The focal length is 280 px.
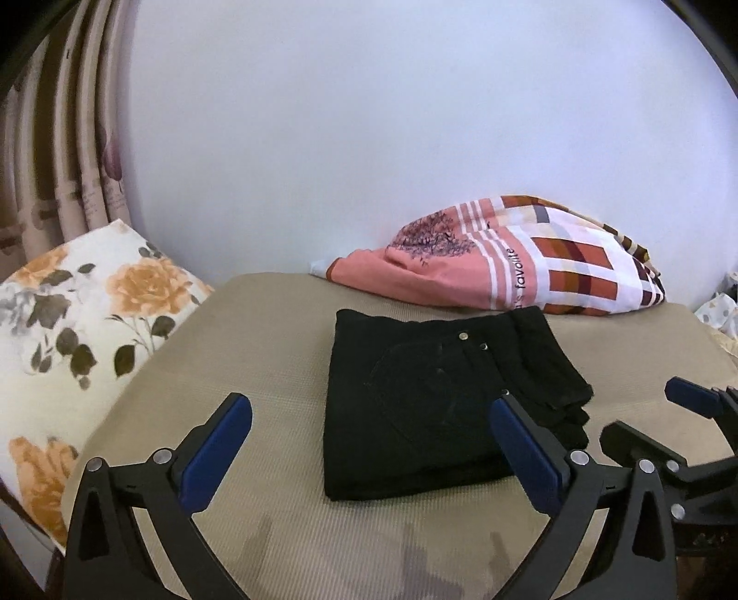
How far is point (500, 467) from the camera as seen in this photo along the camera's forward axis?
19.2 centimetres

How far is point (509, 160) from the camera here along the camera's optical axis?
18.22 inches

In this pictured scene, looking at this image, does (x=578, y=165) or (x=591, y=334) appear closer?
(x=591, y=334)

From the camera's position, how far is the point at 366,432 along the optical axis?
22.5 cm

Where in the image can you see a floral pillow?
(79, 318)

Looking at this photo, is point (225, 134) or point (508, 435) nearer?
point (508, 435)

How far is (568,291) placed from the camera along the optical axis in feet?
1.20

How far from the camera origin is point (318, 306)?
1.474 feet

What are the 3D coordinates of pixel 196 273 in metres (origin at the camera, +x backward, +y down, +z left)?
(-0.712, -0.111, 0.504)

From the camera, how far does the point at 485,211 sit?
0.51 metres

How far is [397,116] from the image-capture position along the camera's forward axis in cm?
45.5

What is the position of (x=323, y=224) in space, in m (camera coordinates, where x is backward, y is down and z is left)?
(-0.596, -0.192, 0.101)

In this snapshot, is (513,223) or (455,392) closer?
(455,392)

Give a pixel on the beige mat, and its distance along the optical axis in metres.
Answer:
(258, 360), 0.343 metres

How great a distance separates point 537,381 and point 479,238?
290 mm

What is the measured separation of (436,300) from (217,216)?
567mm

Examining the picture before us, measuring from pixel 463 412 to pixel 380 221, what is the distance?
17.52 inches

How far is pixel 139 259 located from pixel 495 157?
0.74m

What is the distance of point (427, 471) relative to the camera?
7.53 inches
